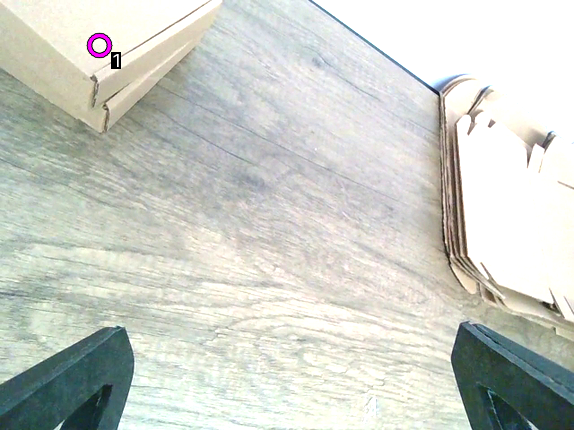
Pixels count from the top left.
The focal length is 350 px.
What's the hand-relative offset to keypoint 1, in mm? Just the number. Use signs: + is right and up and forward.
[-116, +78, +162]
